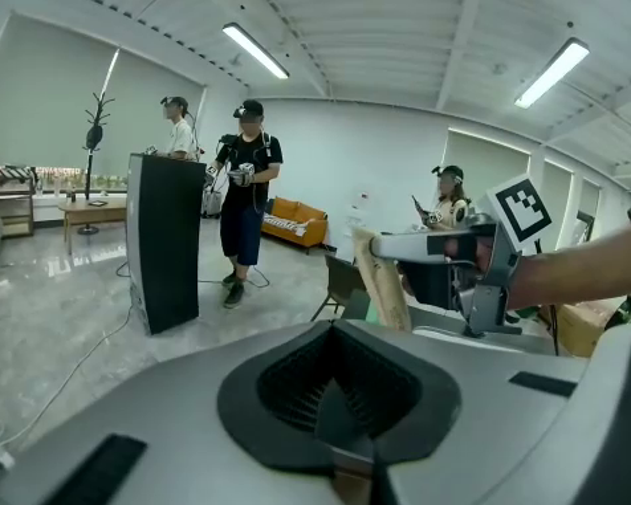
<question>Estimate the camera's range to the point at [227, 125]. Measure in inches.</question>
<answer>Around 136 inches.</answer>
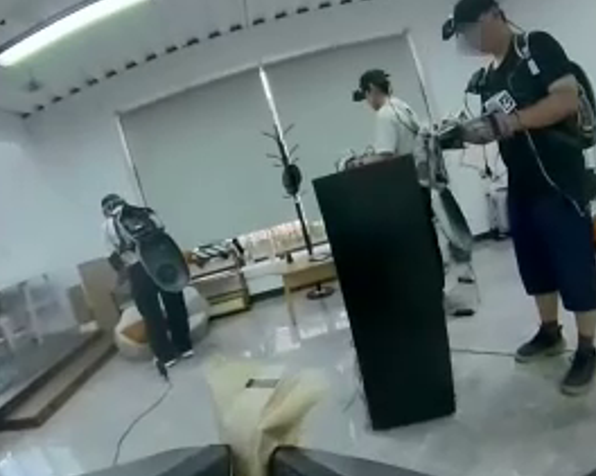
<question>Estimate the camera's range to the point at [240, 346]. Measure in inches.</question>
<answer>Around 103 inches.</answer>
